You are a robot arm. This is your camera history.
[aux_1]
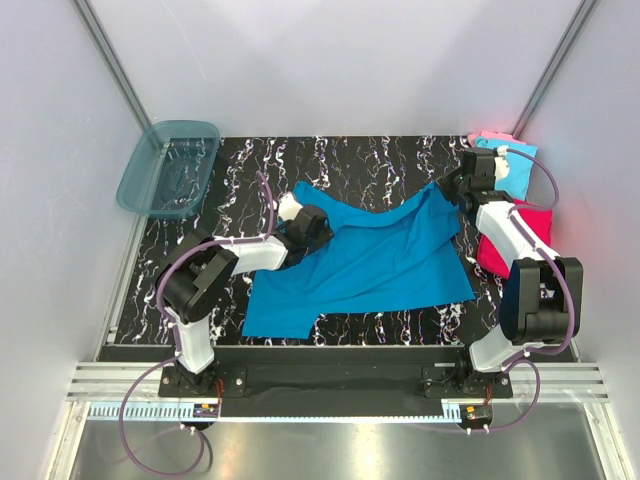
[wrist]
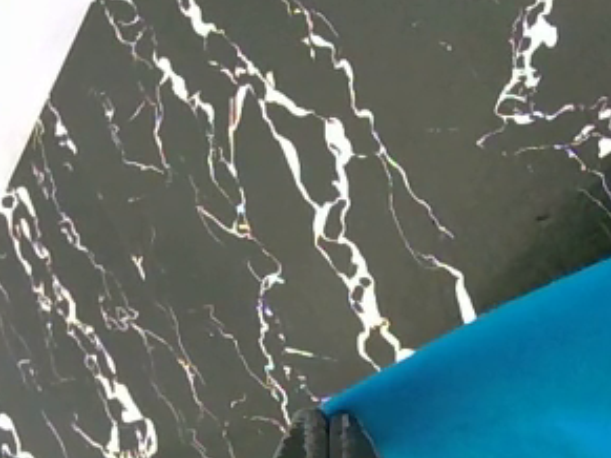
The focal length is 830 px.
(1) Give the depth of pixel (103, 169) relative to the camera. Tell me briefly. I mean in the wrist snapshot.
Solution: Around 18.8 inches.
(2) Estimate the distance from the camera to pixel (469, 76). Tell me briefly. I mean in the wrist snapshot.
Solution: Roughly 12.1 inches from the viewpoint.
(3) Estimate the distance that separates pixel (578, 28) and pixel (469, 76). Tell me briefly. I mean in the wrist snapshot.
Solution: About 1.7 inches, straight-line.
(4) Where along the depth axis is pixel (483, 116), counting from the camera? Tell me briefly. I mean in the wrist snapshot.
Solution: 11.9 inches or so.
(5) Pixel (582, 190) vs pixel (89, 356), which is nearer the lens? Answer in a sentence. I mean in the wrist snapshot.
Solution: Pixel (582, 190) is in front.
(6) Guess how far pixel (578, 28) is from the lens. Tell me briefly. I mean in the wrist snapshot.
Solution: Somewhere near 10.9 inches.
